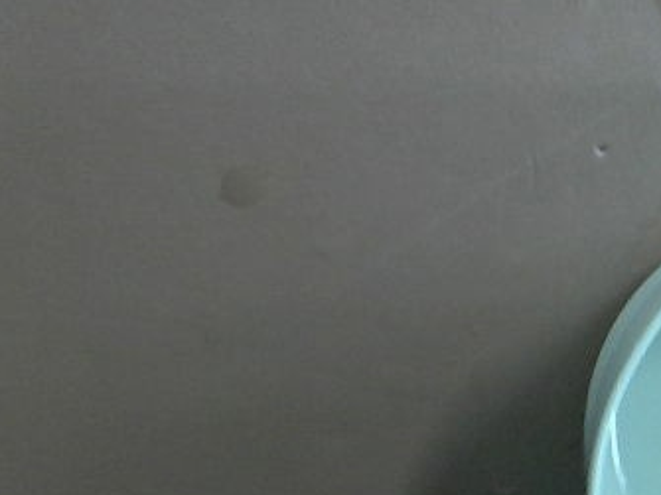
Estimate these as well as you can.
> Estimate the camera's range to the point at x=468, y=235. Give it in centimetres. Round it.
21 centimetres.
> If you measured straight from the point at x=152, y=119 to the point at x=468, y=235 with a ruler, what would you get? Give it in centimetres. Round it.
7 centimetres.
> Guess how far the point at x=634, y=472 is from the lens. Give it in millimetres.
208 millimetres.
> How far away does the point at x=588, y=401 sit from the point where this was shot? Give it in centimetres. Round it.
20 centimetres.
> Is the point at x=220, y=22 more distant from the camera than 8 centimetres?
Yes.
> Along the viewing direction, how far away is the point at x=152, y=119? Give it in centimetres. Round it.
20 centimetres.
